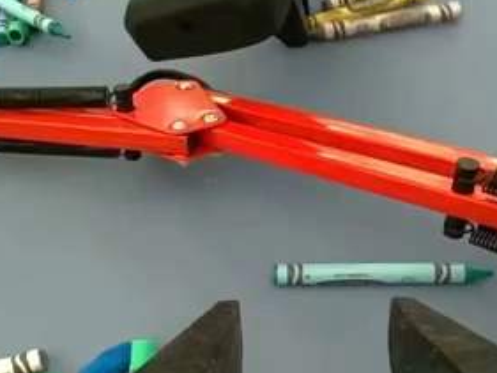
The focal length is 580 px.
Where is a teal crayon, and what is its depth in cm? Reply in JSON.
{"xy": [298, 274], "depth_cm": 24.2}
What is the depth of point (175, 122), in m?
0.244
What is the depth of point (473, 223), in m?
0.205
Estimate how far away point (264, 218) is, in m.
0.262
